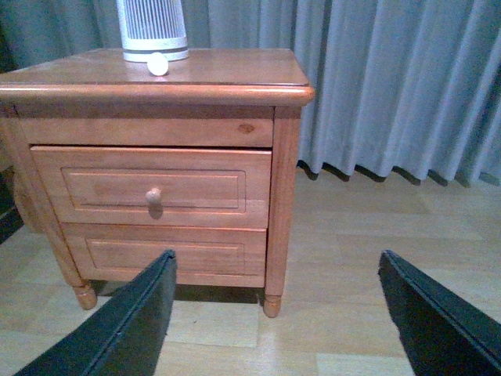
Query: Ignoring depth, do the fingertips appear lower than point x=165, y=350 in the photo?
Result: no
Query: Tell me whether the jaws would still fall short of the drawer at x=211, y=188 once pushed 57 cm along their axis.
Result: no
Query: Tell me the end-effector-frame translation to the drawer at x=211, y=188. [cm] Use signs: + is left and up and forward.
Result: [+7.5, -18.8, +38.0]
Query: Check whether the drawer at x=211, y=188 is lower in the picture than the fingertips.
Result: no
